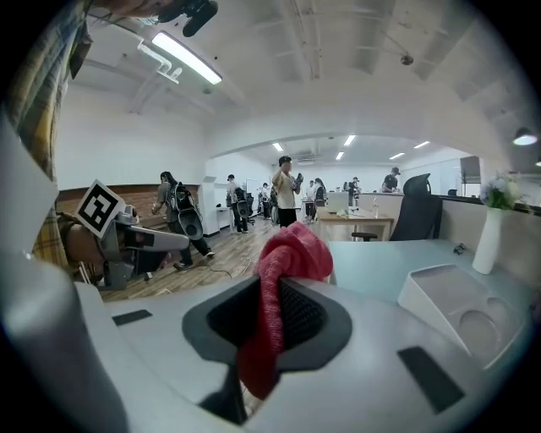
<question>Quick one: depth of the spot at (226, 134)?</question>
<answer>About 266 centimeters.</answer>
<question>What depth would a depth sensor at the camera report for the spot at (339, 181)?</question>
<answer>About 466 centimeters.</answer>
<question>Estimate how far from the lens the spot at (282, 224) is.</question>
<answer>About 213 centimeters.</answer>
